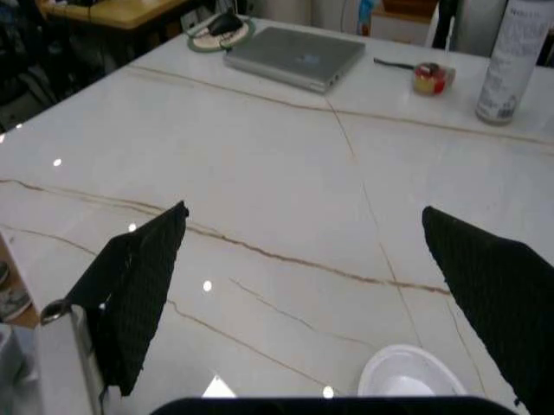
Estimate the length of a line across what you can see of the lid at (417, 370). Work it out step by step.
Physical size ≈ 7.8 cm
Edge pixels: (363, 370), (450, 370)
Apparent size = 450 − 363 = 87 px
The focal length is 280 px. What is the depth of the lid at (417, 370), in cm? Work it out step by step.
Depth = focal length × physical size ÷ apparent size = 280 × 7.8 ÷ 87 = 25.1 cm
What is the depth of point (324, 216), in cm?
38.1
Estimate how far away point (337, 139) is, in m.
0.48
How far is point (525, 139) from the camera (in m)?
0.42
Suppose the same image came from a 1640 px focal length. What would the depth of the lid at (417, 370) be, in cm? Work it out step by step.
Depth = focal length × physical size ÷ apparent size = 1640 × 7.8 ÷ 87 = 147.0 cm
